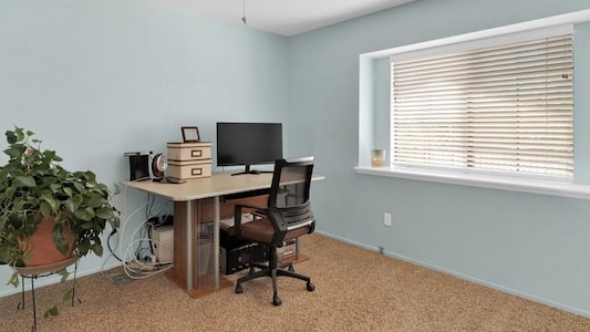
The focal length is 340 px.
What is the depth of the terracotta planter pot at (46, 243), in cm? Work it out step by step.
Edge pixels: (20, 242), (74, 242)
True size ≈ 30.2 cm
Apparent size = 74 - 20 = 54 px
Depth = focal length × true size / apparent size = 340 × 30.2 / 54 = 190.1 cm
